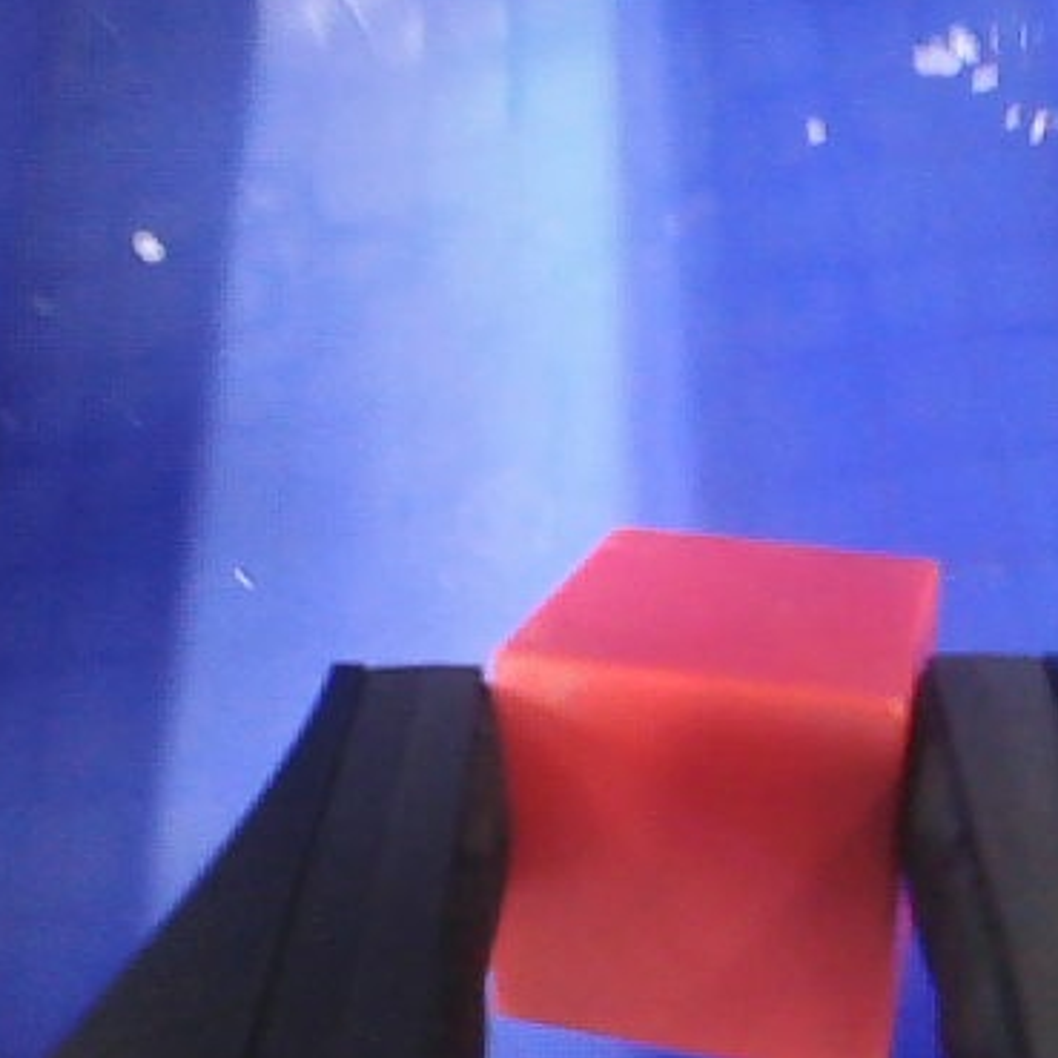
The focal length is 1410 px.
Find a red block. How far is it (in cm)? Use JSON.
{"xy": [706, 695], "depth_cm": 10.4}
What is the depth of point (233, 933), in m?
0.079
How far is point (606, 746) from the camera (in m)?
0.107
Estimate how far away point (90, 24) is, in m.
0.469
